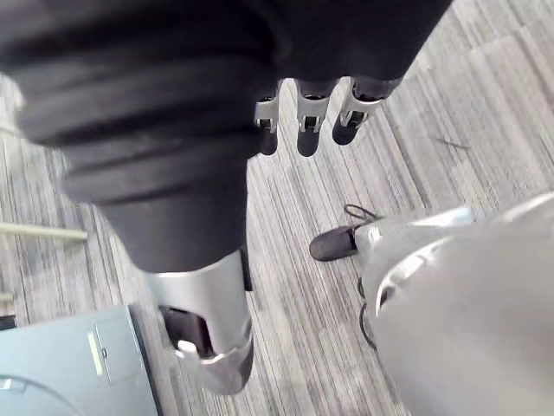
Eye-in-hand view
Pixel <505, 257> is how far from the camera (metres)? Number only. 0.092
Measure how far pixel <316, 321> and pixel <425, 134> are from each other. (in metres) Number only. 0.480
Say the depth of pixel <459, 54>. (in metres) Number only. 0.569
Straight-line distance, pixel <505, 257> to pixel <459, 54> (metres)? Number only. 0.689
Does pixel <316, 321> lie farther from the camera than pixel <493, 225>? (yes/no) yes
